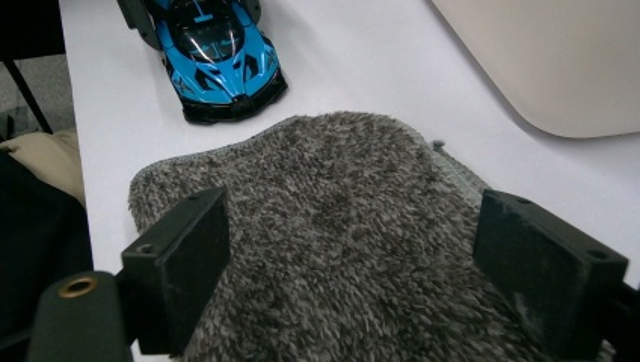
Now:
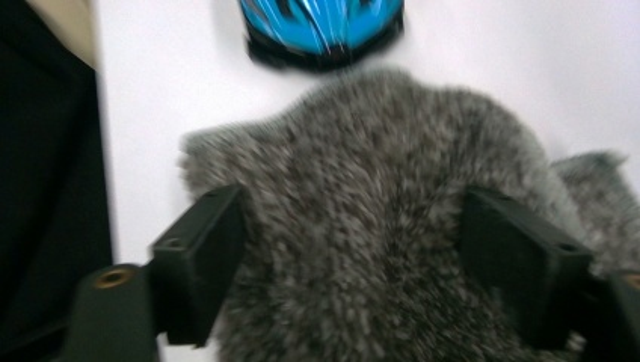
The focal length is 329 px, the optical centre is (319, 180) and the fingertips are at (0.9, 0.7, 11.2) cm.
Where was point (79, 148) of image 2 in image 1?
[60, 256]
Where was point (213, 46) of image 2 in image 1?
[163, 121]
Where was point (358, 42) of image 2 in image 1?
[253, 91]
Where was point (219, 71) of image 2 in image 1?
[169, 135]
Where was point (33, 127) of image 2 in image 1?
[20, 246]
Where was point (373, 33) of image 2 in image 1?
[262, 85]
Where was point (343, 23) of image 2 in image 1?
[241, 84]
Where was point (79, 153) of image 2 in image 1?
[60, 260]
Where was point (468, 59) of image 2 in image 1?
[339, 98]
